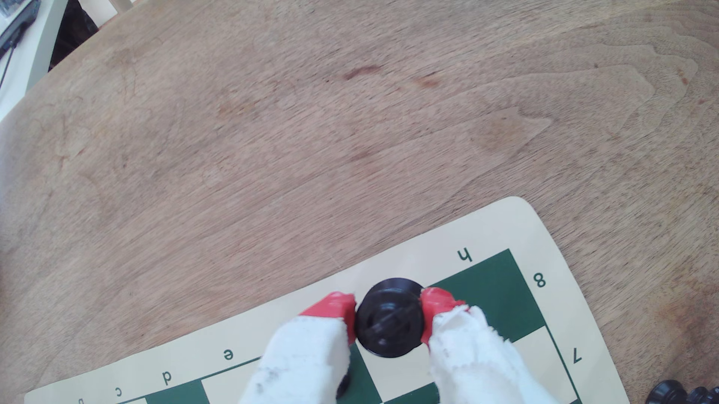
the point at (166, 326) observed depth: 0.20 metres
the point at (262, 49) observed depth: 0.25 metres
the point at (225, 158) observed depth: 0.23 metres
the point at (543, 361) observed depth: 0.17 metres
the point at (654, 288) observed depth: 0.18 metres
